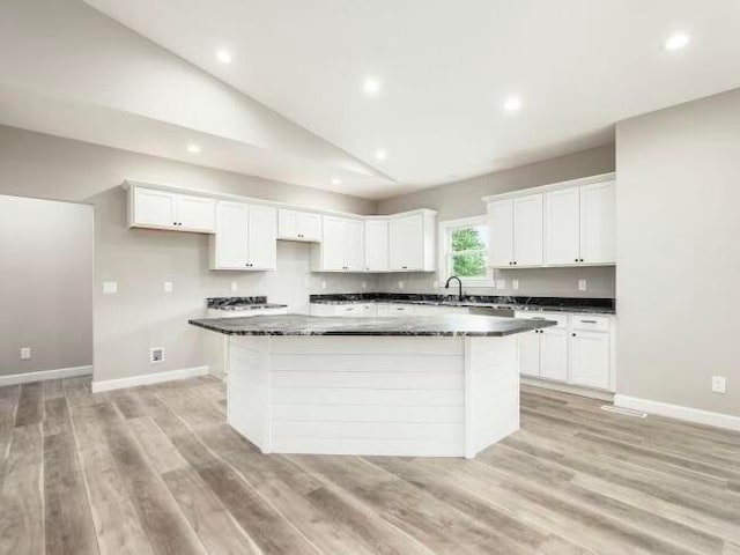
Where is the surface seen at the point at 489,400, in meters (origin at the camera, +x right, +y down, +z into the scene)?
(0.85, 0.88, 2.81)

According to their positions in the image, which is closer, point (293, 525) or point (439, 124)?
point (293, 525)

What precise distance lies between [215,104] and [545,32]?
302 cm

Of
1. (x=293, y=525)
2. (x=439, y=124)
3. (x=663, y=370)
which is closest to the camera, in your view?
(x=293, y=525)

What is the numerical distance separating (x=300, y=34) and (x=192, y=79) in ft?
4.30

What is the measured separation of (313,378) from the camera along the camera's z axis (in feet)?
8.89

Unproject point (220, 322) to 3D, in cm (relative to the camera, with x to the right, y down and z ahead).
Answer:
(-108, 32, 283)

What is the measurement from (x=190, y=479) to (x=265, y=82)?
3468mm

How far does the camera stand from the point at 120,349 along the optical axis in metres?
4.45

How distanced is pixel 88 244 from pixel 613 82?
6.20 m

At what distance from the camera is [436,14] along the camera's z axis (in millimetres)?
2750

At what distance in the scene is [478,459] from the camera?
103 inches

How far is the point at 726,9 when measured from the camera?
2418 millimetres

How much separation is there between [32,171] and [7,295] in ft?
5.56

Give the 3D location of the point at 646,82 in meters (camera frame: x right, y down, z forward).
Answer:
(2.23, -1.57, 3.17)

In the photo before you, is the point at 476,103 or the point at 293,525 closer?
the point at 293,525

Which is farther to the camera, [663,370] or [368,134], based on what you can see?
[368,134]

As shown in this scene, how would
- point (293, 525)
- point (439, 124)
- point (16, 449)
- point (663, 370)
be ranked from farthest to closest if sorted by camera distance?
point (439, 124) > point (663, 370) > point (16, 449) > point (293, 525)

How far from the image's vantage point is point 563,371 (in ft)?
13.6

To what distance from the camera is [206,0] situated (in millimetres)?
2969

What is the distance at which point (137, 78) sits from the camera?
11.3 ft

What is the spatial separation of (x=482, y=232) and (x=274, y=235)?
2.99m

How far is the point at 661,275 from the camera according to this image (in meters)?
3.53
